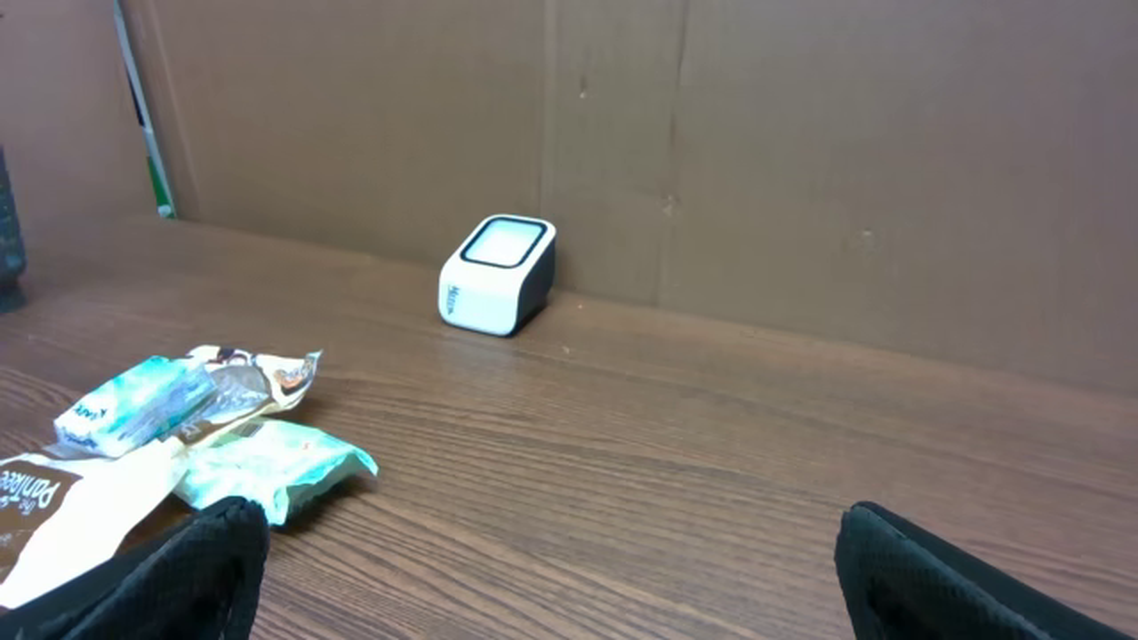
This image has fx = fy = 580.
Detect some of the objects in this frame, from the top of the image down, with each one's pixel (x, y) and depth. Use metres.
1. teal plastic wrapper: [152, 399], 0.356 m
2. teal plastic wrapper: [278, 464], 0.343 m
3. brown and white wrapper: [64, 512], 0.301 m

